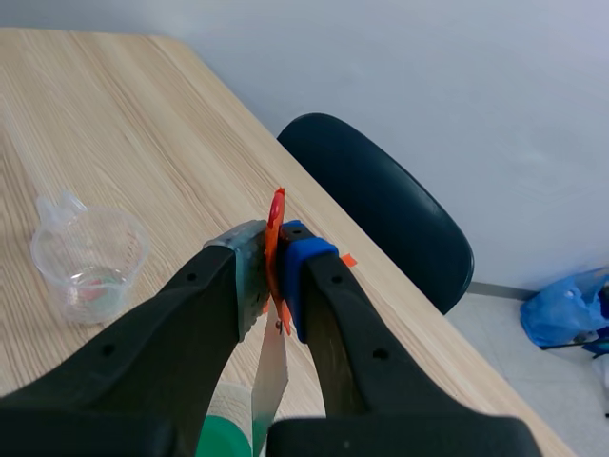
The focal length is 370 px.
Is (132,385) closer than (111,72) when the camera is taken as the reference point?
Yes

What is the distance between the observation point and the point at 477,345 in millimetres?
1537

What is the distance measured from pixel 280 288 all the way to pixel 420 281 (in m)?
0.51

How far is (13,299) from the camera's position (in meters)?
0.35

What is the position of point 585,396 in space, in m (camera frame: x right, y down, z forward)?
(1.176, 0.727, 1.566)

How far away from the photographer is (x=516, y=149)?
3.693ft

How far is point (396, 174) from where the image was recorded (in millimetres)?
642

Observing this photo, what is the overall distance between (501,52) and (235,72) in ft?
2.14

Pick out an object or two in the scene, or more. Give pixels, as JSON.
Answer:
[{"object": "orange-red tag", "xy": [276, 214]}]

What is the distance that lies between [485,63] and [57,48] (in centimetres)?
92.8

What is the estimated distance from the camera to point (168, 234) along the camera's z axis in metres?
0.47

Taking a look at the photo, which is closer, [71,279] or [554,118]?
[71,279]

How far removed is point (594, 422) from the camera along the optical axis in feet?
4.89

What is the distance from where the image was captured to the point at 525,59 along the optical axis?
3.024ft

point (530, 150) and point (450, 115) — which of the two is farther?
point (530, 150)

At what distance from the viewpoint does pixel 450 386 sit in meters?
0.47

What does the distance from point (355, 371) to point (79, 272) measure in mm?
413

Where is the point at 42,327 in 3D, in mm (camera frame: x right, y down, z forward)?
(-253, 96, 347)
